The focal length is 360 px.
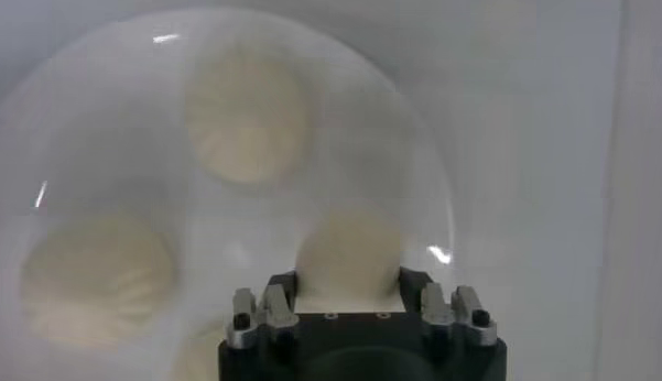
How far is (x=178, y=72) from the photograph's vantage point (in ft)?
0.750

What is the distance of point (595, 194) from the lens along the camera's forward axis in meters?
0.334

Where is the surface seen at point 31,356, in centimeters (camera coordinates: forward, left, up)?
(22.2, 18.6, -10.3)

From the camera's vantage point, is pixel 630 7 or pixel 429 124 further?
pixel 630 7

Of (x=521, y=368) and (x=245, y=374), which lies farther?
(x=521, y=368)

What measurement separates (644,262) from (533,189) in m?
0.127

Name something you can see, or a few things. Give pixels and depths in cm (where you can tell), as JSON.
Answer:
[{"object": "plate", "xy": [419, 152], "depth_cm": 26.4}, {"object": "held baozi", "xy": [349, 251]}]

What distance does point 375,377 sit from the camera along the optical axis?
13.0cm

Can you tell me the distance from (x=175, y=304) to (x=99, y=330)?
4.6 cm

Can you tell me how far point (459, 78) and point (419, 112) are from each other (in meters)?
0.046

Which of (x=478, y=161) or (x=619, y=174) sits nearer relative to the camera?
(x=478, y=161)

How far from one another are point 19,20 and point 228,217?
0.172 metres

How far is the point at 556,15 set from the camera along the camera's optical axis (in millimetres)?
311

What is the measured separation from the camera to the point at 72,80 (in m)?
0.208

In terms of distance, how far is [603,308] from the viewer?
1.125 feet

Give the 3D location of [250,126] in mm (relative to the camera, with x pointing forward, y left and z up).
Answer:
(251, 56, 44)

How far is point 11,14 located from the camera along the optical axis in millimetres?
219

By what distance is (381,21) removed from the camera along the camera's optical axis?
10.81 inches
